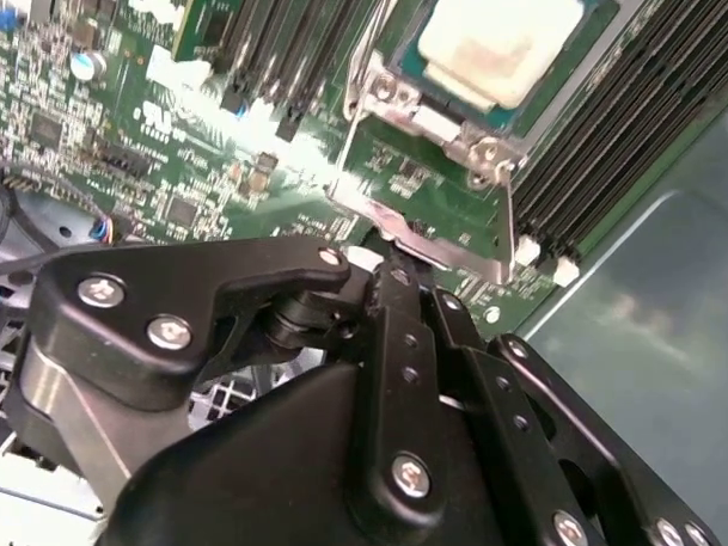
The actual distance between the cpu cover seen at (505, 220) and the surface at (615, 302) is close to 5.9 centimeters.
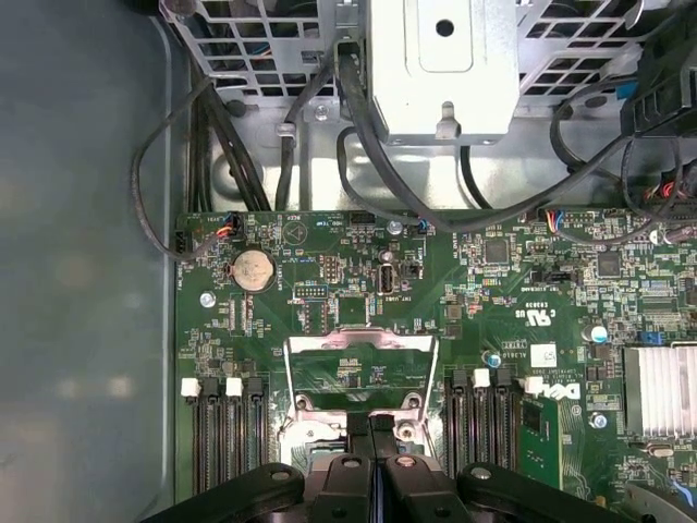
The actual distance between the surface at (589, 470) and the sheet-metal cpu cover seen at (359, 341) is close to 13.3 centimeters.
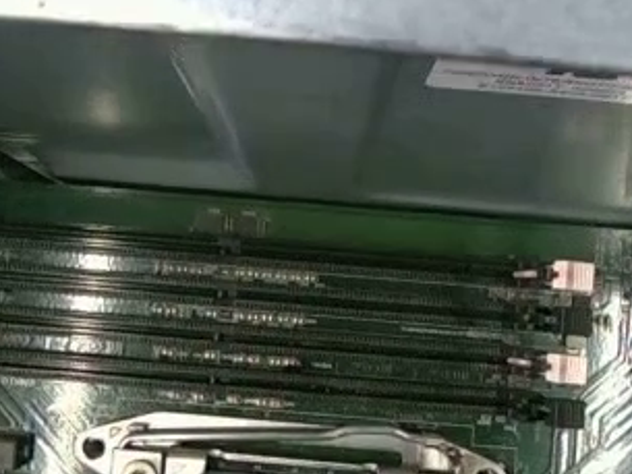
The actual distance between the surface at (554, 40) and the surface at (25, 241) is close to 16.8 centimeters.
